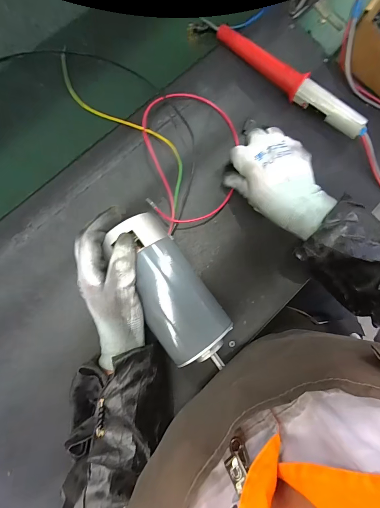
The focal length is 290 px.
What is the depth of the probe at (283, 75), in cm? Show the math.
Endpoints: (220, 25), (360, 134)
True size ≈ 25.7 cm
Size in the image = sqrt((360 - 220)^2 + (134 - 25)^2) = 177 px
Depth = focal length * true size / size in the image = 290 * 25.7 / 177 = 42.1 cm
